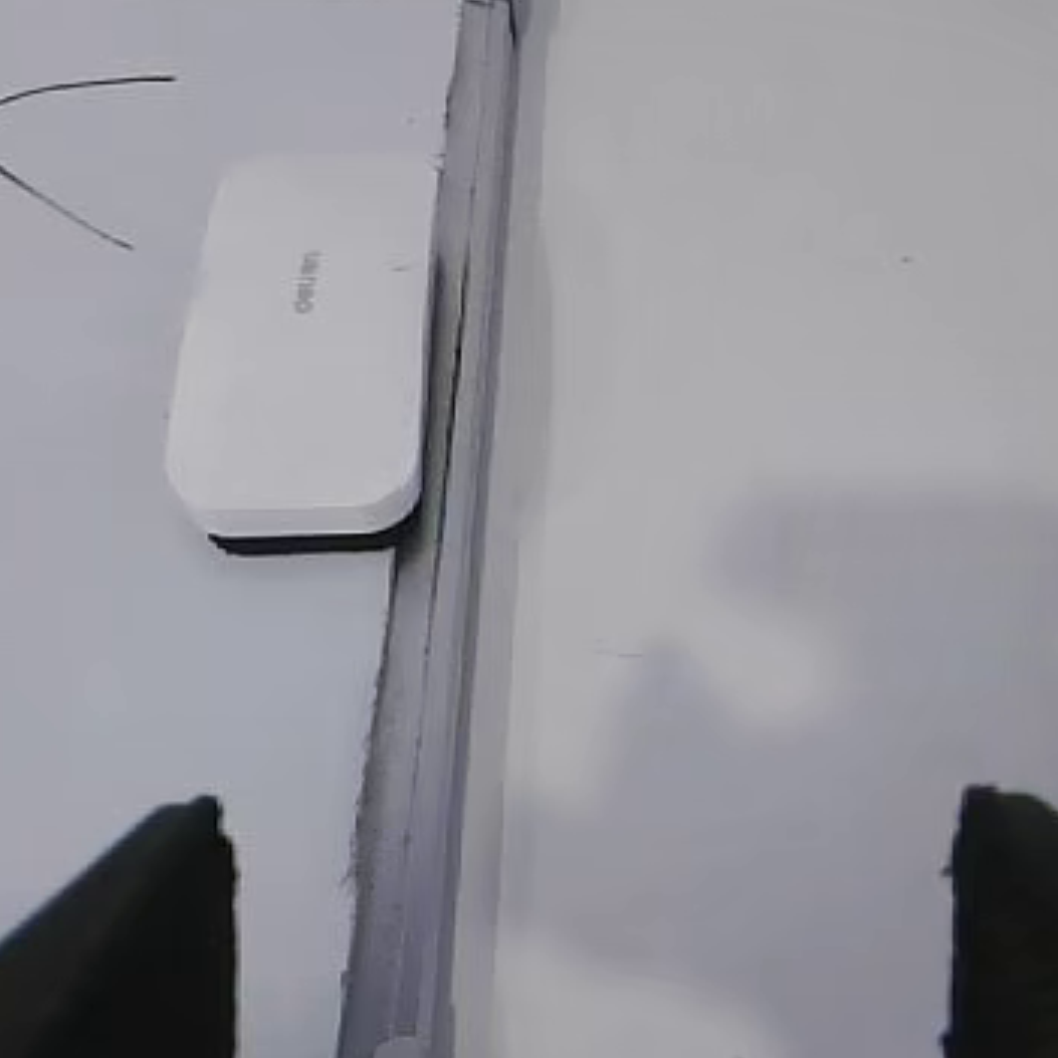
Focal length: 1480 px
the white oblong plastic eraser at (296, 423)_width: 6.1 cm
